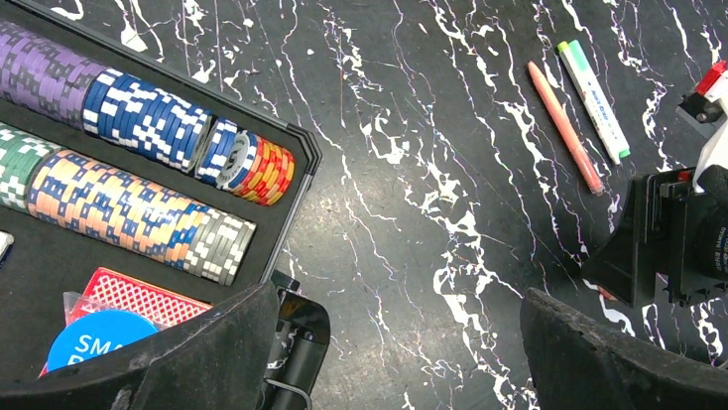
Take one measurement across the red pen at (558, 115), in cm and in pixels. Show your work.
Real span ≈ 14.0 cm
Edge pixels: (529, 61), (600, 194)
Apparent span = √((600 − 529)² + (194 − 61)²) = 151 px
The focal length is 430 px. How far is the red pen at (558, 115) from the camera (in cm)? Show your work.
Depth = focal length × real span / apparent span = 430 × 14.0 / 151 = 39.9 cm
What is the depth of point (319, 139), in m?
0.33
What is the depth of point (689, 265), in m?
0.30
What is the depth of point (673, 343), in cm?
42.7
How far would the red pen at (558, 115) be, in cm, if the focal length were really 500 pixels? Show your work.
Depth = focal length × real span / apparent span = 500 × 14.0 / 151 = 46.4 cm
